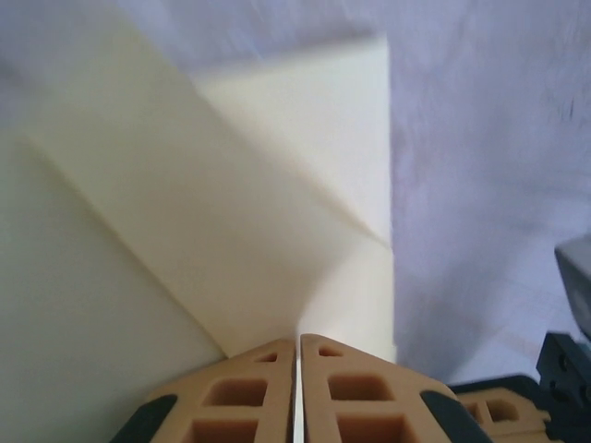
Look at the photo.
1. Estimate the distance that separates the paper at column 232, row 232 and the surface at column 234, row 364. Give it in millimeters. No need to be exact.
28 millimeters
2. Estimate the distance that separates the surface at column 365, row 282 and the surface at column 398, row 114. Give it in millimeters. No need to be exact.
50 millimeters
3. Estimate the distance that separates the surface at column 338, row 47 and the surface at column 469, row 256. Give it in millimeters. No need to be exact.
120 millimeters
